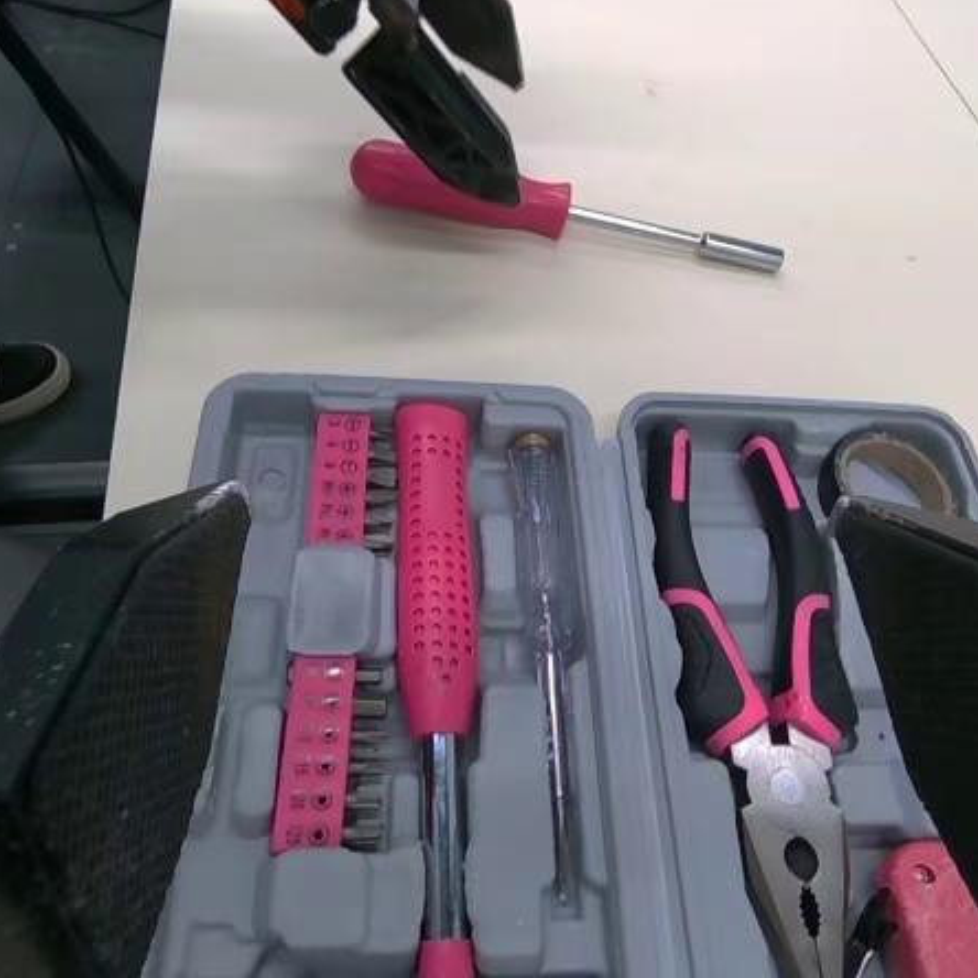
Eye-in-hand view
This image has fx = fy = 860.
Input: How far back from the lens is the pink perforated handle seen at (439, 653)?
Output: 22.4 cm
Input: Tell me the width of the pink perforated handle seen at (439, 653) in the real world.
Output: 2.0 cm
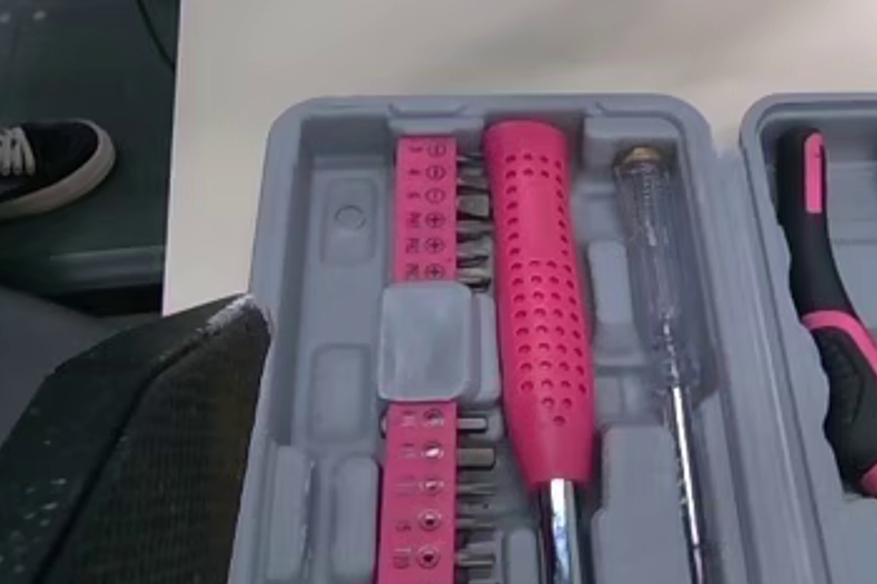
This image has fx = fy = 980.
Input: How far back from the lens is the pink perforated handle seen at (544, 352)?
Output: 23.0 cm
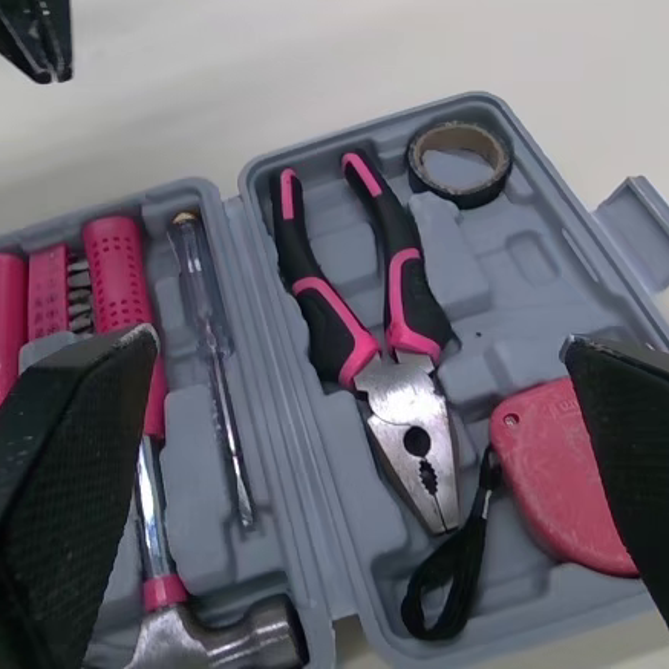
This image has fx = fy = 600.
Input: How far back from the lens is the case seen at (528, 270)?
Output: 21.8 cm
